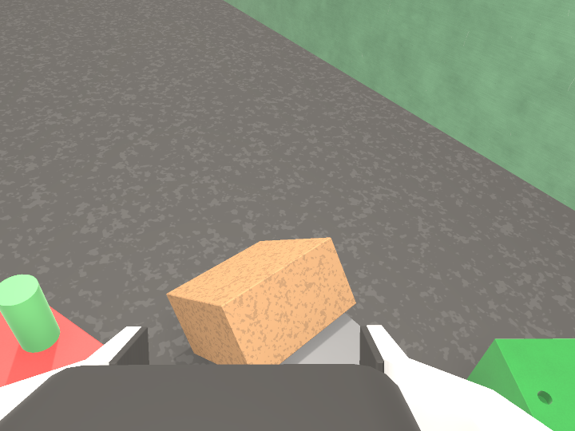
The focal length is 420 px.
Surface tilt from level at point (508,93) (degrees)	90
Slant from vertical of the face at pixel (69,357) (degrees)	90
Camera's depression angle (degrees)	40
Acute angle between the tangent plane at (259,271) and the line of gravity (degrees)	51
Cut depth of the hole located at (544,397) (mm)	5
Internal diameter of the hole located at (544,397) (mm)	8
